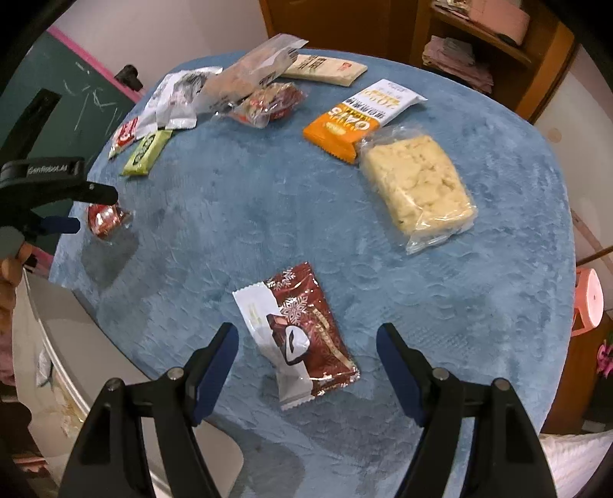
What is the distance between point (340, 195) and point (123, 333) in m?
0.226

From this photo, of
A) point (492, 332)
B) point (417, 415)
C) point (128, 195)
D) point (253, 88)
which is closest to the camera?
point (417, 415)

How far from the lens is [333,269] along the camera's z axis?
0.152m

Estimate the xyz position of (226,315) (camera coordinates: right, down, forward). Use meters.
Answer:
(-0.056, 0.036, 0.154)

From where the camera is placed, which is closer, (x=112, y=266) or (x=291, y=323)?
(x=291, y=323)

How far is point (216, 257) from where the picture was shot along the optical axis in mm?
165

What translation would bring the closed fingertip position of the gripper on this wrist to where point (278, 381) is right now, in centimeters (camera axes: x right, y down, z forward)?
(-1.9, 3.6, 0.1)

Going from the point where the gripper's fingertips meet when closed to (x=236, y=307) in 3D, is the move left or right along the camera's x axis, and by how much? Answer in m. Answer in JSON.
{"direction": "left", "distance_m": 0.049}

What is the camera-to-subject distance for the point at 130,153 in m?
0.218

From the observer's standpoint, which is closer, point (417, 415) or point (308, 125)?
point (417, 415)

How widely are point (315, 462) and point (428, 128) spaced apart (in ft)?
0.962

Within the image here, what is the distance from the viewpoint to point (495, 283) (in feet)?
0.440

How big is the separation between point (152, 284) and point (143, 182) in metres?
0.120

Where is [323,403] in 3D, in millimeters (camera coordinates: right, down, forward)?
(11, 90, 132)

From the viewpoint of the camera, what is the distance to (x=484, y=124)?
168 millimetres

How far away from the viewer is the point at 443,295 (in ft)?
0.455

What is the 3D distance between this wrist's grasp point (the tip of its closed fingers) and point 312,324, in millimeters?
6

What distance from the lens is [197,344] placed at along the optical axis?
0.495 feet

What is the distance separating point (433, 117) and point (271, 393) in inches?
10.99

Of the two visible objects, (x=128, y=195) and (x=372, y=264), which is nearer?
(x=372, y=264)

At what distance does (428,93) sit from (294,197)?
0.670 feet

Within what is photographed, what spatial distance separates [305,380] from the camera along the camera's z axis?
0.408 feet

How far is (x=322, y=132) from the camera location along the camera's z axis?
16.6 cm

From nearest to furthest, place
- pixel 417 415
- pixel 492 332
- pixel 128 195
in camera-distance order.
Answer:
pixel 417 415, pixel 492 332, pixel 128 195

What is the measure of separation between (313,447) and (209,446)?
0.266 ft

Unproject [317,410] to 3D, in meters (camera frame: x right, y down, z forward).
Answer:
(0.006, 0.095, 0.131)

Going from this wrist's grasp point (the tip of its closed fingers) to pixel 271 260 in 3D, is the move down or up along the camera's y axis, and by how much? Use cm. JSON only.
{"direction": "up", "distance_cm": 3.9}
